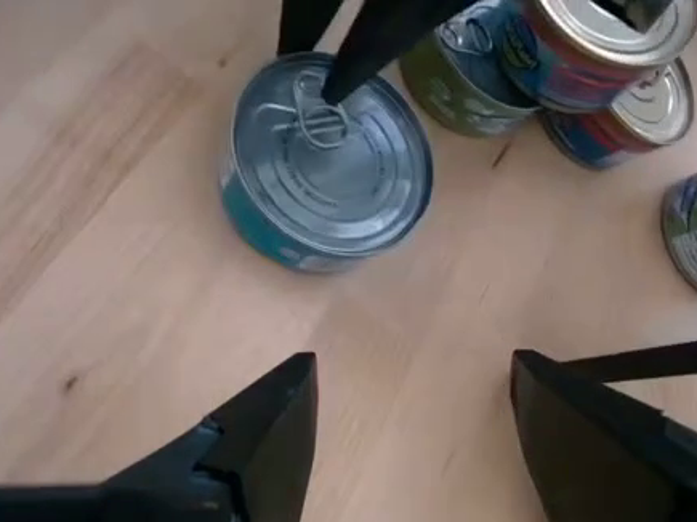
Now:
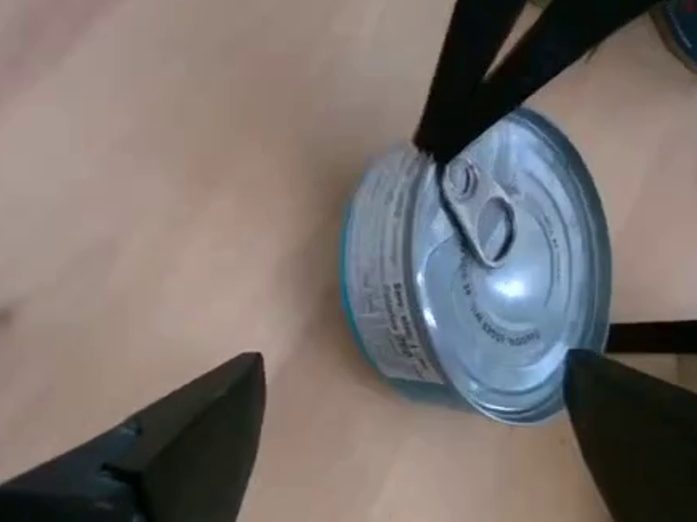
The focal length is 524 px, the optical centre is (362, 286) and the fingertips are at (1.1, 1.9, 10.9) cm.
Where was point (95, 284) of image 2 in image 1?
[135, 354]
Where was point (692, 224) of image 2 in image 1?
[594, 282]
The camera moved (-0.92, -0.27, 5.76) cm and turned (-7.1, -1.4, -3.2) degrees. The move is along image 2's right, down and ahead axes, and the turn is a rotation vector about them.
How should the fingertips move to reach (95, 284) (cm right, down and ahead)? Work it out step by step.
Match in image 1: (135, 354)
Lens distortion: small
Corrected for the turn = (135, 354) rotated by (7.1, 1.4, 3.2) degrees = (150, 276)
Parallax in x = 150 - 95 = 55 px
Pixels from centre = 150 - 362 = -212 px
Depth = (focal length × move right - pixels from centre × move ahead) / parallax = (524 × (-0.92) - (-212) × 5.76) / 55 = (-482.08 - (-1221.12)) / 55 = 739.04 / 55 = 13.4 cm
Right of the camera = (x - centre x) × depth / focal length = (95 - 362) × 13.4 / 524 = -6.8 cm
Down from the camera = (y - centre y) × depth / focal length = (284 - 286) × 13.4 / 524 = -0.1 cm
From the fingertips = (right, down, depth) - fingertips = (-6.8, -0.1, 13.4) - (1.1, 1.9, 10.9) = (-7.9, -2.0, 2.5) cm
If I closed now, would that point be between the fingertips? no
